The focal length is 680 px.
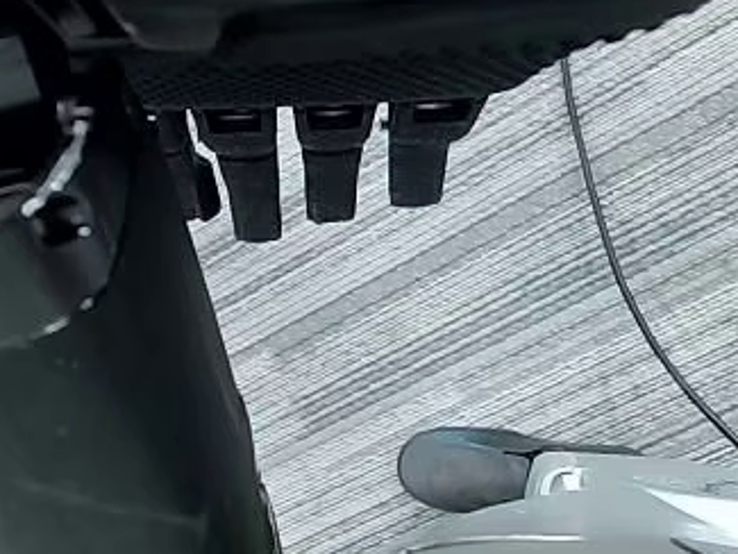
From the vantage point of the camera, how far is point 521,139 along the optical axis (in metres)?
0.625

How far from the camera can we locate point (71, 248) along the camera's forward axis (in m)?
0.059

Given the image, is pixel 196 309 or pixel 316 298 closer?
pixel 196 309

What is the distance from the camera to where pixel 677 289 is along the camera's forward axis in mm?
594

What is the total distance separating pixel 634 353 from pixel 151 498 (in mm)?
563

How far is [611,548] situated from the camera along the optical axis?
12.8 centimetres

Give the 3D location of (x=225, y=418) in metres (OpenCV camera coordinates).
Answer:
(-0.018, 0.018, 0.084)

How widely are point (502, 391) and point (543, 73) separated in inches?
10.87

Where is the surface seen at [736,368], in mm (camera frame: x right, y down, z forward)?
(275, 71, 583)

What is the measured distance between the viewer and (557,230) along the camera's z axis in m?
0.609

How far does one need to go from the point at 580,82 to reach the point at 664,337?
0.222m

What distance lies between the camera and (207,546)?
0.087 metres

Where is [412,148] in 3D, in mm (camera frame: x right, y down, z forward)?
(8, -24, 132)

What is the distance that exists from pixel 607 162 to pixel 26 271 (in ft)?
1.994

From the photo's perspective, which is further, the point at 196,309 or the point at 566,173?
the point at 566,173

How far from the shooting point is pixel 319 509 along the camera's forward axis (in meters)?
0.601

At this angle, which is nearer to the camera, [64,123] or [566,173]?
[64,123]

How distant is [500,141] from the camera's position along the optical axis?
2.059ft

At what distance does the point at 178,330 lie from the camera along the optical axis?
7.3 cm

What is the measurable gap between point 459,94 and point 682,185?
0.572m
